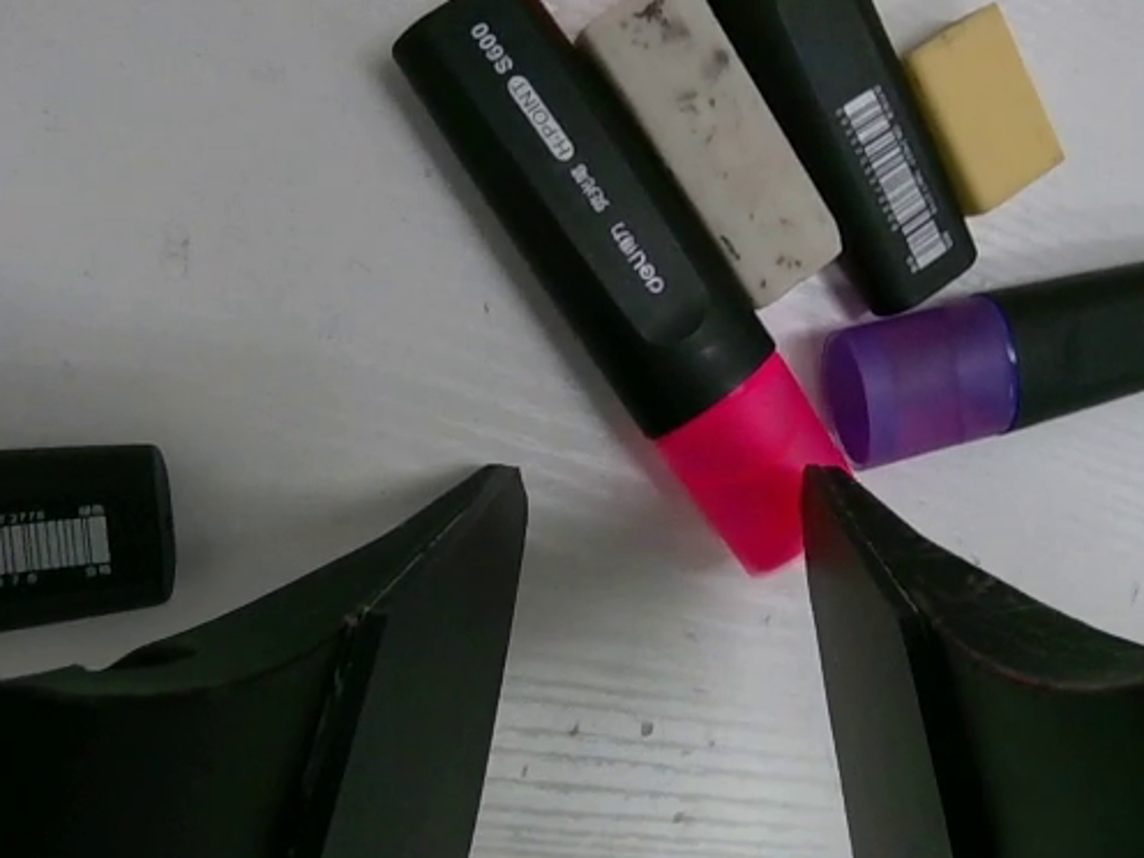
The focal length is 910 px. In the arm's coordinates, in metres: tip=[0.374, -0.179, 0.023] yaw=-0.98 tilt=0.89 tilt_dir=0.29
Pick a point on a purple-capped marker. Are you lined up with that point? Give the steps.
Purple-capped marker: pixel (1057, 344)
Spot straight below the gripper: (640, 473)
Gap right in the image ≈ 0.076 m
Gap up in the image ≈ 0.021 m
Image right, in the arm's axes = (cos(yaw), sin(yaw)) = (cos(-0.98), sin(-0.98)) = (0.557, -0.830)
Image up, in the arm's axes = (-sin(yaw), cos(yaw)) = (0.830, 0.557)
Move = gap right × image right + gap up × image up = 0.076 × (0.557, -0.830) + 0.021 × (0.830, 0.557) = (0.060, -0.051) m
Goal = tip + move = (0.374, -0.179) + (0.060, -0.051) = (0.434, -0.230) m
Length of the move = √(0.060² + (-0.051)²) = 0.079 m
Lined up (within 0.02 m)? 0.079 ≥ 0.02, so no
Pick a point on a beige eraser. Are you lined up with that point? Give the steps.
Beige eraser: pixel (986, 104)
Spot straight below the gripper: (640, 473)
Gap right in the image ≈ 0.061 m
Gap up in the image ≈ 0.065 m
Image right, in the arm's axes = (cos(yaw), sin(yaw)) = (cos(-0.98), sin(-0.98)) = (0.557, -0.830)
Image up, in the arm's axes = (-sin(yaw), cos(yaw)) = (0.830, 0.557)
Move = gap right × image right + gap up × image up = 0.061 × (0.557, -0.830) + 0.065 × (0.830, 0.557) = (0.088, -0.014) m
Goal = tip + move = (0.374, -0.179) + (0.088, -0.014) = (0.462, -0.193) m
Length of the move = √(0.088² + (-0.014)²) = 0.089 m
Lined up (within 0.02 m)? 0.089 ≥ 0.02, so no
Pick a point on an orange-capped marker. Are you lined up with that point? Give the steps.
Orange-capped marker: pixel (792, 26)
Spot straight below the gripper: (640, 473)
Gap right in the image ≈ 0.021 m
Gap up in the image ≈ 0.075 m
Image right, in the arm's axes = (cos(yaw), sin(yaw)) = (cos(-0.98), sin(-0.98)) = (0.557, -0.830)
Image up, in the arm's axes = (-sin(yaw), cos(yaw)) = (0.830, 0.557)
Move = gap right × image right + gap up × image up = 0.021 × (0.557, -0.830) + 0.075 × (0.830, 0.557) = (0.074, 0.024) m
Goal = tip + move = (0.374, -0.179) + (0.074, 0.024) = (0.448, -0.155) m
Length of the move = √(0.074² + 0.024²) = 0.078 m
Lined up (within 0.02 m)? 0.078 ≥ 0.02, so no
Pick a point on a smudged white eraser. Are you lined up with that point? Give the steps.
Smudged white eraser: pixel (709, 141)
Spot straight below the gripper: (640, 473)
Gap right in the image ≈ 0.008 m
Gap up in the image ≈ 0.056 m
Image right, in the arm's axes = (cos(yaw), sin(yaw)) = (cos(-0.98), sin(-0.98)) = (0.557, -0.830)
Image up, in the arm's axes = (-sin(yaw), cos(yaw)) = (0.830, 0.557)
Move = gap right × image right + gap up × image up = 0.008 × (0.557, -0.830) + 0.056 × (0.830, 0.557) = (0.051, 0.025) m
Goal = tip + move = (0.374, -0.179) + (0.051, 0.025) = (0.425, -0.154) m
Length of the move = √(0.051² + 0.025²) = 0.057 m
Lined up (within 0.02 m)? 0.057 ≥ 0.02, so no
